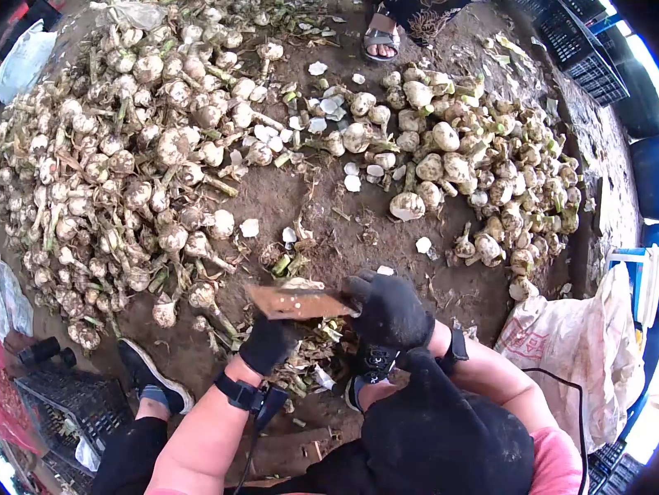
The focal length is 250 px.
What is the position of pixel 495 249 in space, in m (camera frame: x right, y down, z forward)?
(0.338, 0.001, 0.435)

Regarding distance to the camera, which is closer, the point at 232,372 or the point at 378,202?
the point at 232,372

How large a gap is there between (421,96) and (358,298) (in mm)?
390

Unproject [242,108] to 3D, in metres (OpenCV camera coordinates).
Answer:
(-0.165, -0.272, 0.420)

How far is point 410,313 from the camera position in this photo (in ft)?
0.914

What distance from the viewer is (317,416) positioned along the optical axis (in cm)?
51.0

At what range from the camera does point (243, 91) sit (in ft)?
1.386

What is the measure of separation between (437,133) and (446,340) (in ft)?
1.127

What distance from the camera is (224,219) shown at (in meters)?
0.438

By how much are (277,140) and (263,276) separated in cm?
27.1

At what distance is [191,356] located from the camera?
0.479 meters

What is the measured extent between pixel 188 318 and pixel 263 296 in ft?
1.253

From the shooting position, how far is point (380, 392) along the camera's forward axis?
1.265 ft

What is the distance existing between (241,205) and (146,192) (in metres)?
0.191

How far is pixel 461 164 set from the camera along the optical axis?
0.398 m

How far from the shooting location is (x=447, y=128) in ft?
1.276

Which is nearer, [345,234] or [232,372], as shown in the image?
[232,372]

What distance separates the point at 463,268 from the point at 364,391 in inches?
13.13

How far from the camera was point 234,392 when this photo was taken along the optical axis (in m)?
0.268

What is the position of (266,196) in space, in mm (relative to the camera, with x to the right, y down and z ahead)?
(-121, -98, 471)
